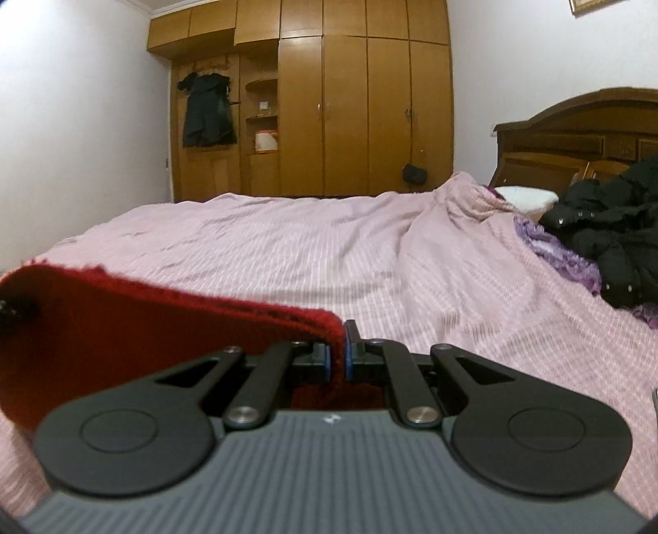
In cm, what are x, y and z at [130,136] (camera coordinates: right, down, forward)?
(-200.0, -116.2, 241.1)

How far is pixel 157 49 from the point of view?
2.362 metres

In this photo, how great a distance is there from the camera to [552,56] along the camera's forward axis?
3.378 feet

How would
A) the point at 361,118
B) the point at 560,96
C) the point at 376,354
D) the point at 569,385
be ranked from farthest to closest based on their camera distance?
the point at 361,118
the point at 560,96
the point at 569,385
the point at 376,354

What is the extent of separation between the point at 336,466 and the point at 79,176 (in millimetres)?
2735

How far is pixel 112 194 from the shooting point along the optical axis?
2222mm

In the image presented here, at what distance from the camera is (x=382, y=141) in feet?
8.411

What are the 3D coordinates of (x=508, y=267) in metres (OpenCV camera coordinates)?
(0.341, 0.027, 0.531)

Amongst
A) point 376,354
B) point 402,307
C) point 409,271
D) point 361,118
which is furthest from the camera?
point 361,118

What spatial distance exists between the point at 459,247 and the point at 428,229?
185 mm

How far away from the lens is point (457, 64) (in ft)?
7.309

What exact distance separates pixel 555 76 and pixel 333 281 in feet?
5.160

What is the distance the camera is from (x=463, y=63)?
2.112 m

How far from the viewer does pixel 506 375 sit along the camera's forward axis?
7.0cm

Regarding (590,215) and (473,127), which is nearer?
(590,215)

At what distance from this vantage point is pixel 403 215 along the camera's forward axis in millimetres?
1107

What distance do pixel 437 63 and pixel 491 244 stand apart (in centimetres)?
246.0

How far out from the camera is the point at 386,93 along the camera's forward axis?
243.9 cm

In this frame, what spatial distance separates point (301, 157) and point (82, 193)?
1.939m

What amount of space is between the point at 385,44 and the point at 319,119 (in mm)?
965

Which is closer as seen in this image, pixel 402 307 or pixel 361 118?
pixel 402 307

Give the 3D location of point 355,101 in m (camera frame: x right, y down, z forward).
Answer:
(0.193, -1.334, 2.463)

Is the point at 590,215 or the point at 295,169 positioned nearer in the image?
the point at 590,215
